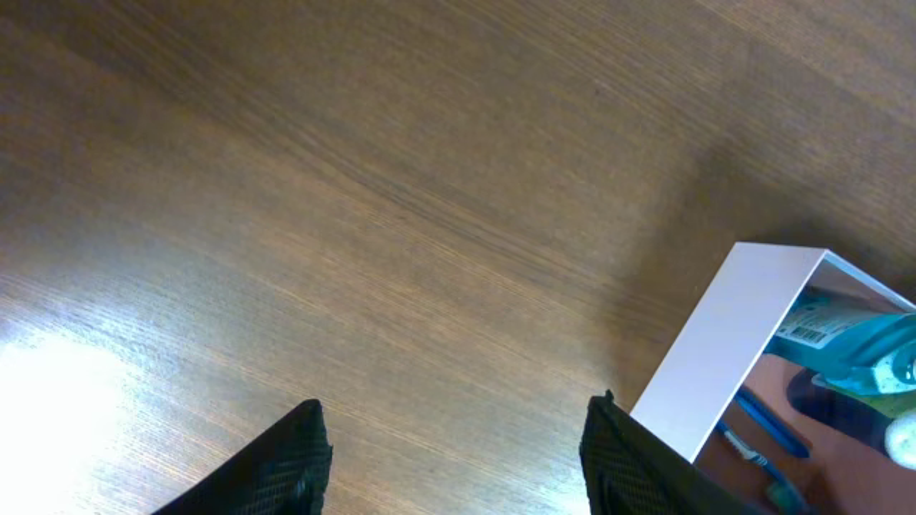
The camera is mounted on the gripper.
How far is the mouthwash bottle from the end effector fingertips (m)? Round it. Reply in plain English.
The mouthwash bottle is 0.34 m away.
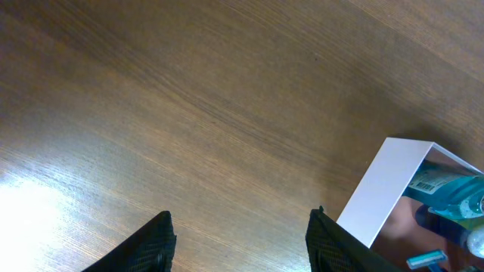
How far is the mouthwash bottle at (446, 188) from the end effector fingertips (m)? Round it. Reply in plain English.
The mouthwash bottle at (446, 188) is 0.34 m away.
